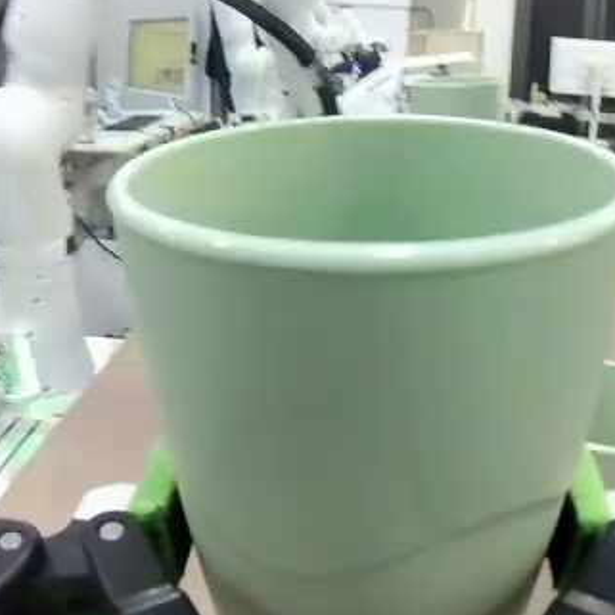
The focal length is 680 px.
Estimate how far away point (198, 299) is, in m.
0.070
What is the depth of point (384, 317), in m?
0.065
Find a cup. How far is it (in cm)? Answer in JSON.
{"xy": [376, 343], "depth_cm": 6.6}
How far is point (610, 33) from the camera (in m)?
5.069
